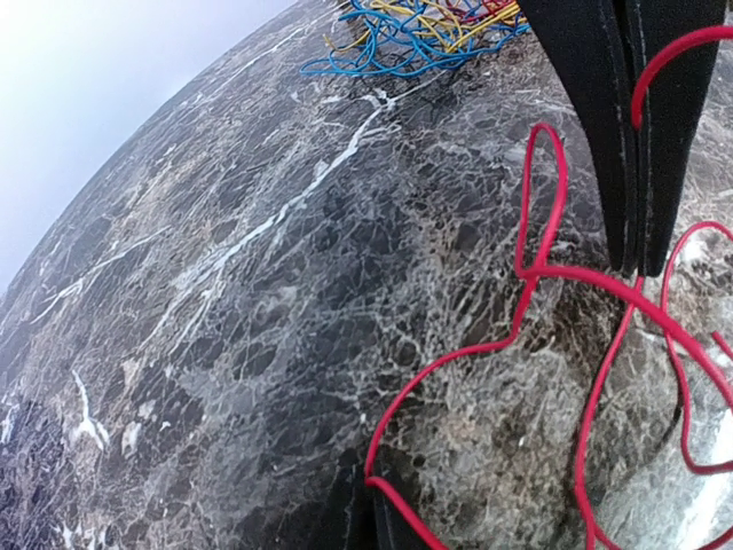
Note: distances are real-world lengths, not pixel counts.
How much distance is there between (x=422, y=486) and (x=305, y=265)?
0.313 feet

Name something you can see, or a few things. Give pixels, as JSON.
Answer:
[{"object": "looping red cable", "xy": [527, 274]}]

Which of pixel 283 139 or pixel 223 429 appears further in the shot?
pixel 283 139

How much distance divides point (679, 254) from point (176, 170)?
0.308m

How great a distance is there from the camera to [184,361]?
0.151 metres

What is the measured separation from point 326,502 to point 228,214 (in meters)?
0.154

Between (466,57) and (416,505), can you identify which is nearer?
(416,505)

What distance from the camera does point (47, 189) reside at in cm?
37.7

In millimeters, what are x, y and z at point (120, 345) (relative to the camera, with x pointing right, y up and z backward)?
(-122, -36, -176)

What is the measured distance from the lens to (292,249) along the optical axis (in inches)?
6.50

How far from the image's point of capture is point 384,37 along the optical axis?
277mm

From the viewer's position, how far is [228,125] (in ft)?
0.923

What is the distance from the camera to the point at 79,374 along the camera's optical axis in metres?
0.178

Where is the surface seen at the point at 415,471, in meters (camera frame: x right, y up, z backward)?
(0.016, -0.052, -0.096)

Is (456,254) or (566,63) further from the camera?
(456,254)

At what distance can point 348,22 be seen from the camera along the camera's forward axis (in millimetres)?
343

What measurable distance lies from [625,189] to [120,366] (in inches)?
8.23

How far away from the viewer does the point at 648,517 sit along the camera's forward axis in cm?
6.4
